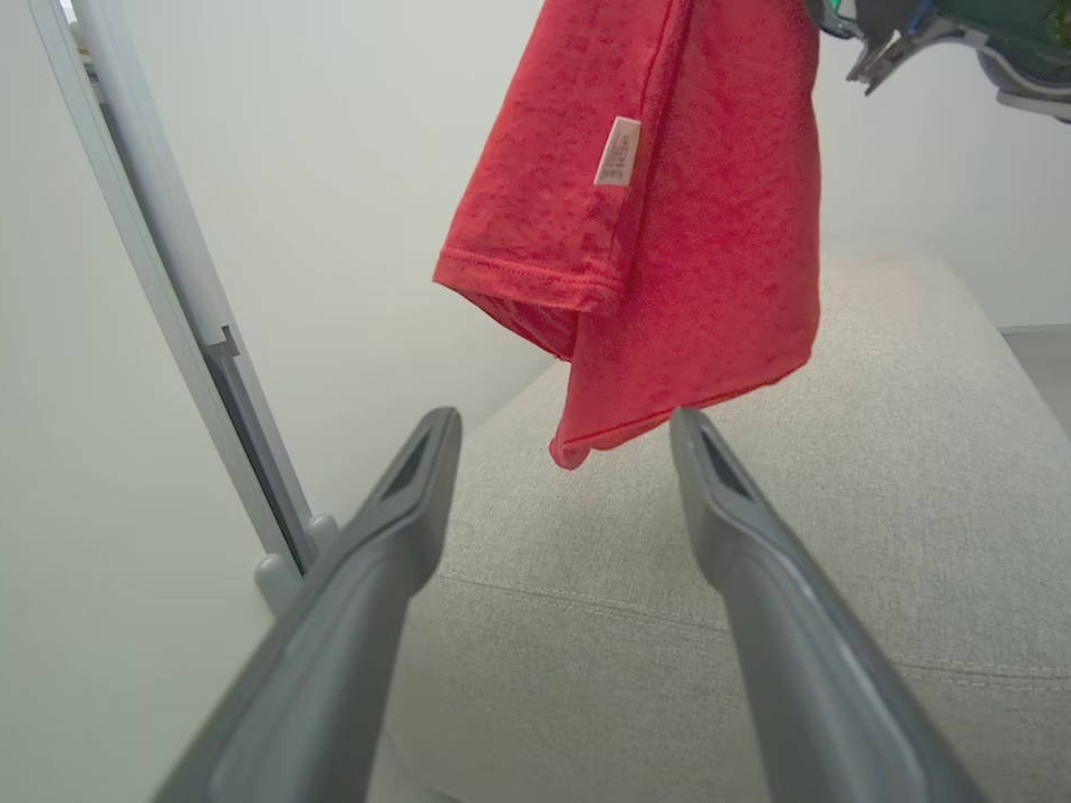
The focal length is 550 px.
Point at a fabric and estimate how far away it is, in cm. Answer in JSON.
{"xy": [649, 274], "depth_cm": 24.9}
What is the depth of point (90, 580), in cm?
48.1
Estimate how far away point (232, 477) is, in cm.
60.9
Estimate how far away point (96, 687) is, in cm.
48.0
